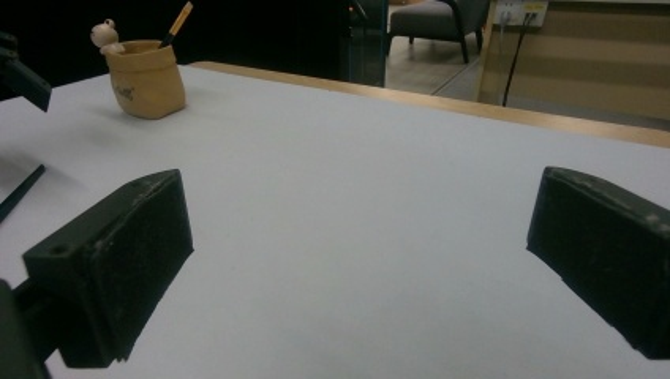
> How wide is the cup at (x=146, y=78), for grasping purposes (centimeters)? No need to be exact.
It measures about 8cm.
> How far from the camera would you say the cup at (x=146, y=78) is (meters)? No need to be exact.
The depth is 0.39m.
